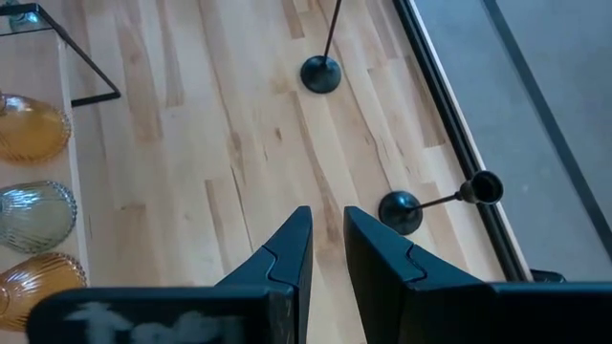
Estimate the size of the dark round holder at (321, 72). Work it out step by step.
Actual span: about 6.7 cm
Edge pixels: (300, 74), (340, 74)
Span in the image = 340 - 300 = 40 px
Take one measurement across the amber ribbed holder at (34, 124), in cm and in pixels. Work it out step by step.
Actual span: about 6.2 cm
Edge pixels: (35, 99), (35, 162)
Span in the image = 162 - 99 = 63 px
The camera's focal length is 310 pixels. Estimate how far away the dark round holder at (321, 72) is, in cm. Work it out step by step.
Depth = focal length * actual span / span in the image = 310 * 6.7 / 40 = 51.9 cm
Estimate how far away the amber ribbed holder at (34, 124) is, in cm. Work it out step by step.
Depth = focal length * actual span / span in the image = 310 * 6.2 / 63 = 30.5 cm
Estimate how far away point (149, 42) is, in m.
0.517
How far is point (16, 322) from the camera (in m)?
0.248
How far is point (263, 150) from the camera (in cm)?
48.8
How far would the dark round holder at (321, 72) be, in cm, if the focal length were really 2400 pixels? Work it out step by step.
Depth = focal length * actual span / span in the image = 2400 * 6.7 / 40 = 402.0 cm
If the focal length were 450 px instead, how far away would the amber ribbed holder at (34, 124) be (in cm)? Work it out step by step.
Depth = focal length * actual span / span in the image = 450 * 6.2 / 63 = 44.3 cm
